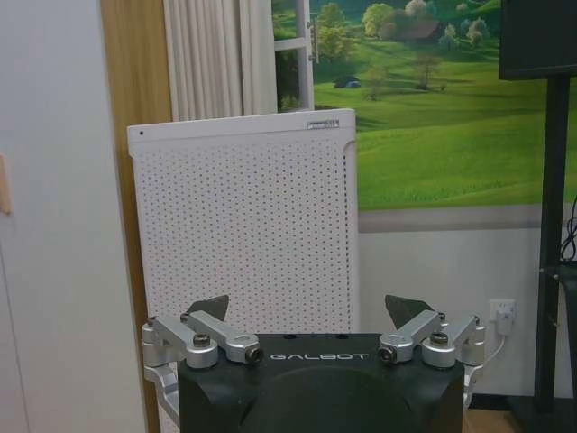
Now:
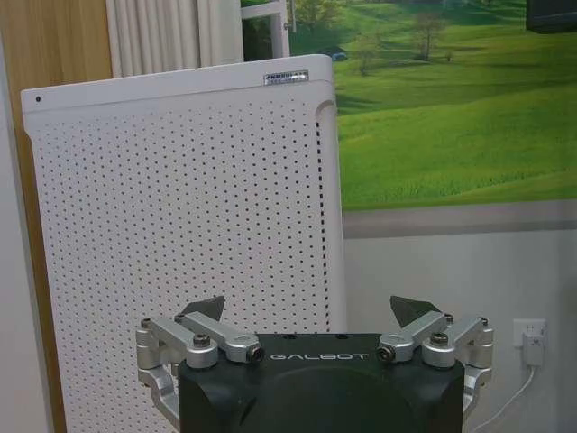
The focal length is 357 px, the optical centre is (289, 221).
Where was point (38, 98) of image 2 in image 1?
[141, 132]
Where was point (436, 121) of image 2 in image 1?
[432, 139]
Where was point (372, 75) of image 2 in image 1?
[380, 100]
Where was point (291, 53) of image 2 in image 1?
[314, 82]
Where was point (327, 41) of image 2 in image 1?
[344, 71]
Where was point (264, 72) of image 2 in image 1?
[307, 120]
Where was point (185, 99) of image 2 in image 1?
[250, 137]
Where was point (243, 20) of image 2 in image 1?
[276, 53]
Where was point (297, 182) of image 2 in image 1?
[329, 197]
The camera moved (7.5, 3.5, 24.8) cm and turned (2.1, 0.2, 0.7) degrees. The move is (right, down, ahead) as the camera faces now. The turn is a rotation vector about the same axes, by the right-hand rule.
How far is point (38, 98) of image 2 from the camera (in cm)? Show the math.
In image 1: (141, 132)
Lens distortion: small
Without the rotation = (141, 132) rotated by (-2.1, -0.2, -0.7) degrees = (140, 147)
Disparity in x = 140 - 38 = 102 px
Pixels from centre = 140 - 289 = -149 px
Depth = (focal length · move right - pixels from centre · move ahead) / disparity = (357 · 7.5 - (-149) · 24.8) / 102 = (2677.5 - (-3695.2)) / 102 = 6372.7 / 102 = 62.5 cm
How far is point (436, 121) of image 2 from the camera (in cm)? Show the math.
In image 1: (432, 139)
Lens distortion: small
Without the rotation = (432, 139) rotated by (-2.1, -0.2, -0.7) degrees = (429, 151)
Disparity in y = 151 - 121 = 30 px
Pixels from centre = 151 - 221 = -70 px
Depth = (focal length · move down - pixels from centre · move ahead) / disparity = (357 · 3.5 - (-70) · 24.8) / 30 = (1249.5 - (-1736)) / 30 = 2985.5 / 30 = 99.5 cm
